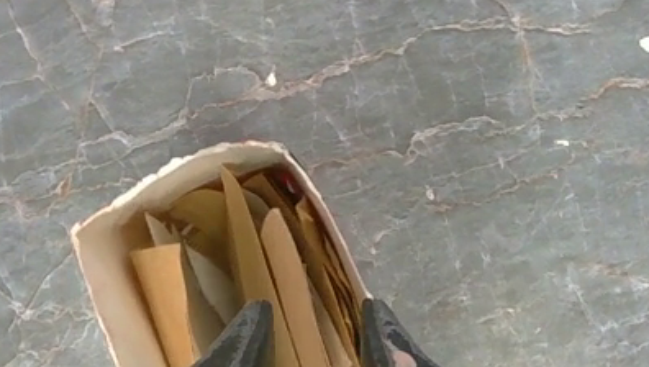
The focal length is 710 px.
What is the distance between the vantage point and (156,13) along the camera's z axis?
0.948 feet

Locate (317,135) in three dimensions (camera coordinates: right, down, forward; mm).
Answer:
(-3, -19, 291)

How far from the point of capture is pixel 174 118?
0.288m

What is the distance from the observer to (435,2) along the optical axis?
0.295 metres

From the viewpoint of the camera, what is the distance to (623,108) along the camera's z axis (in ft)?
0.977

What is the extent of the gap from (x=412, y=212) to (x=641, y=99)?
0.353 feet

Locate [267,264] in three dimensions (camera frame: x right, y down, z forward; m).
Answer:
(-0.015, 0.022, 0.187)

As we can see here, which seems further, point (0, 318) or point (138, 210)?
point (0, 318)

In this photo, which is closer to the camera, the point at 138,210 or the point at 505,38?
the point at 138,210

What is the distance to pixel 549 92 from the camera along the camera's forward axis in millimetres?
296

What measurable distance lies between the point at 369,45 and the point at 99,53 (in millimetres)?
109

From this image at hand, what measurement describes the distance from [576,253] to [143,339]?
0.640 feet

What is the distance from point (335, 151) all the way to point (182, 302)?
0.130m

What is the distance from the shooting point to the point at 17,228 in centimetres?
28.4

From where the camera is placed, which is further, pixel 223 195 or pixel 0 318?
pixel 0 318

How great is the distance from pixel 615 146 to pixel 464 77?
0.229ft

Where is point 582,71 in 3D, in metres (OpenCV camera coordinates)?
(0.107, -0.046, 0.297)

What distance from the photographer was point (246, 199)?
198mm

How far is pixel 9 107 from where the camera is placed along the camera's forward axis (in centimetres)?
28.5

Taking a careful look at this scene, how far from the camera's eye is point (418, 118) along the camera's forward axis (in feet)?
0.963

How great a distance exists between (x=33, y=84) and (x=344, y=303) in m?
0.172
